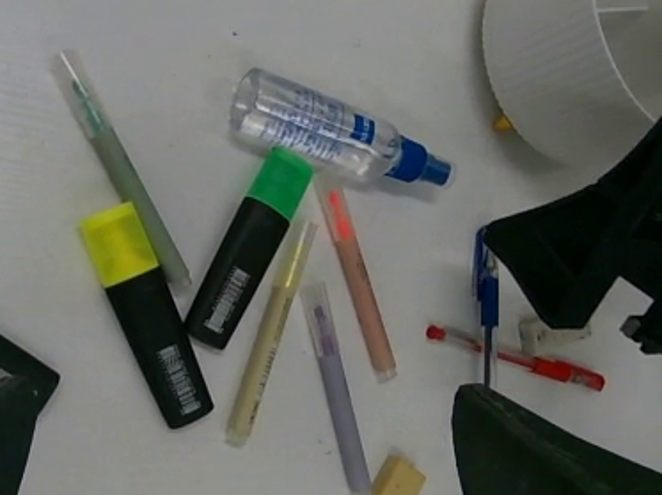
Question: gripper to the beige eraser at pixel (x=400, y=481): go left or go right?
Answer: right

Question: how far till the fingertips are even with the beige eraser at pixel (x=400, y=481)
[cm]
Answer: 8.7

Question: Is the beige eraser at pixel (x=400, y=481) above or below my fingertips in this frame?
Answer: below

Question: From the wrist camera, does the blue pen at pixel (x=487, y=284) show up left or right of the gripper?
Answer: right

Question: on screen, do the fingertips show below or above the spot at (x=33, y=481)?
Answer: above

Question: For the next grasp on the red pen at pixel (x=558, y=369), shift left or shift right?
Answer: right

